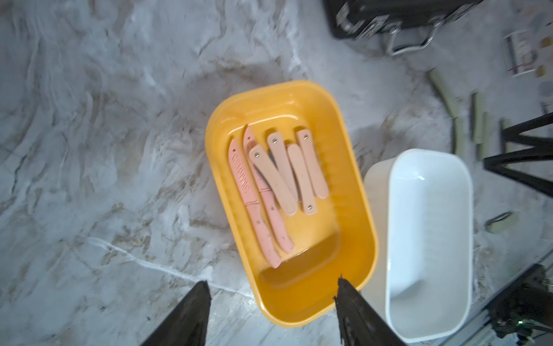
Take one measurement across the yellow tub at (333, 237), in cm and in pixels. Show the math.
Actual span ≈ 24.4 cm
Edges: (259, 88), (330, 308)
Apparent span = √((330 − 259)² + (308 − 88)²) = 231 px
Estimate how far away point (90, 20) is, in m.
0.228
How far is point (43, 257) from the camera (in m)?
0.204
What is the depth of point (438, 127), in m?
0.388
